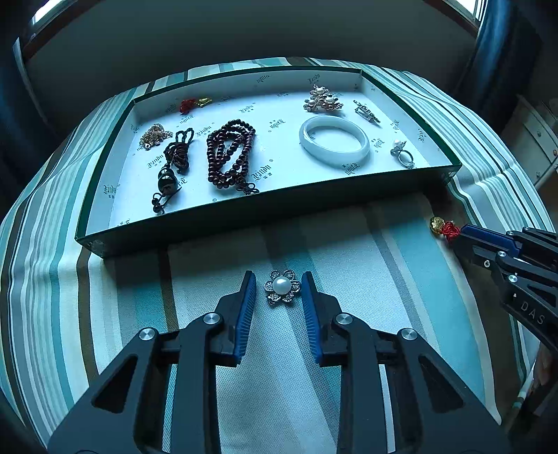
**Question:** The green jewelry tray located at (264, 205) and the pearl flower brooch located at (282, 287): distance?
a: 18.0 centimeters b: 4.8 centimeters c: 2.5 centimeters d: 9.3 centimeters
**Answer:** b: 4.8 centimeters

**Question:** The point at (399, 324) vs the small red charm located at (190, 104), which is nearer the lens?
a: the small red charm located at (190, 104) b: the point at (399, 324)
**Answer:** b: the point at (399, 324)

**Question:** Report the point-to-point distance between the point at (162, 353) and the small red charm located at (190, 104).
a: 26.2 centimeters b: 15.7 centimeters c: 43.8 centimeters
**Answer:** a: 26.2 centimeters

